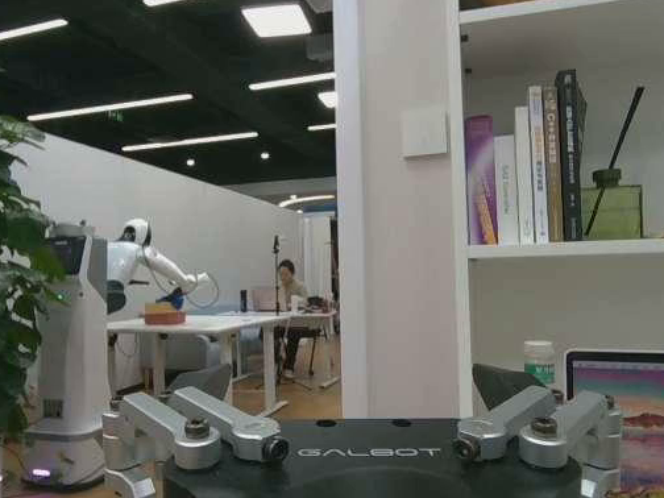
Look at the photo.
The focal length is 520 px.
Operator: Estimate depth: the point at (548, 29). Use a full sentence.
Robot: The distance between the lens and the point at (548, 29) is 0.77 m.
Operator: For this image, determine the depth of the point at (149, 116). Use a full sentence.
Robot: Measured from the camera, the point at (149, 116) is 7.48 m away.
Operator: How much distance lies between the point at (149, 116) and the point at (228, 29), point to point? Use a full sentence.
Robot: The distance separating the point at (149, 116) and the point at (228, 29) is roughly 2.14 m.
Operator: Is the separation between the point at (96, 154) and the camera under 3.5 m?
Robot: No
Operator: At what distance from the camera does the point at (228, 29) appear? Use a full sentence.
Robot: The z-distance from the camera to the point at (228, 29) is 6.03 m.
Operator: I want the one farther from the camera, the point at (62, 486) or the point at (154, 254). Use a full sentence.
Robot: Of the point at (62, 486) and the point at (154, 254), the one sitting further away is the point at (154, 254).
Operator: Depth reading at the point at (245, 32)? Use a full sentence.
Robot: The point at (245, 32) has a depth from the camera of 6.09 m.
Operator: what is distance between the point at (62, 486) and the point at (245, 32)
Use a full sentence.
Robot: The Euclidean distance from the point at (62, 486) to the point at (245, 32) measures 5.19 m.
